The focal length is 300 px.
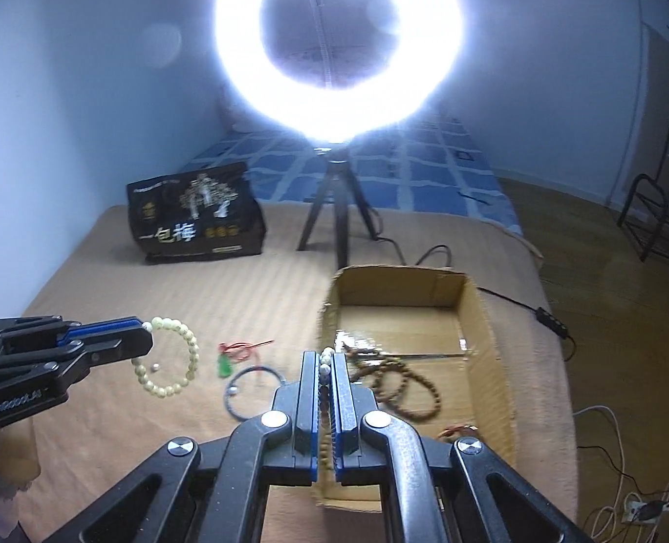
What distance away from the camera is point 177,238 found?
449mm

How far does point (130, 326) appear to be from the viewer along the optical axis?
14.3 centimetres

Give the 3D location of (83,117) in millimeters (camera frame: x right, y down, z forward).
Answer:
(-618, -396, 476)

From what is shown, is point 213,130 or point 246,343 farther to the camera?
point 213,130

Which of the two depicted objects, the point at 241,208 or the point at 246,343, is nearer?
the point at 246,343

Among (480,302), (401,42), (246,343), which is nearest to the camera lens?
(401,42)

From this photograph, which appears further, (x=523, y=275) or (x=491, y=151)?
(x=491, y=151)

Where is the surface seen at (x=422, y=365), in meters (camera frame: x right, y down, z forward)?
(0.101, 0.105, 0.319)

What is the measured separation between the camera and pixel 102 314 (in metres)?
0.391

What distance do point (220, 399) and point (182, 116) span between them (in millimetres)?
976

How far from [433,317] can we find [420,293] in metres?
0.036

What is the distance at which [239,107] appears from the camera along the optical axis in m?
1.011

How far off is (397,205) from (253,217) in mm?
307

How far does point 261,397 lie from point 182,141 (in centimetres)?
95.8

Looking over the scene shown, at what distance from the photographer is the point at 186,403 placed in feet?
0.955

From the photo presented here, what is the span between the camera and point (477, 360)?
0.295 metres

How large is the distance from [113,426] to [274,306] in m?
0.275

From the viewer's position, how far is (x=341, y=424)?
0.077 m

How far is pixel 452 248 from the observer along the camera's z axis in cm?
48.1

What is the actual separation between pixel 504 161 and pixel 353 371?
1.648 metres

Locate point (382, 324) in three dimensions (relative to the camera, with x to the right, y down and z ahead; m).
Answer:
(0.059, 0.065, 0.364)

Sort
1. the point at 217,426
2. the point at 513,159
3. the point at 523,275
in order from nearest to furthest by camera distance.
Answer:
the point at 217,426 < the point at 523,275 < the point at 513,159

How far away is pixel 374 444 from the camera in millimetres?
73
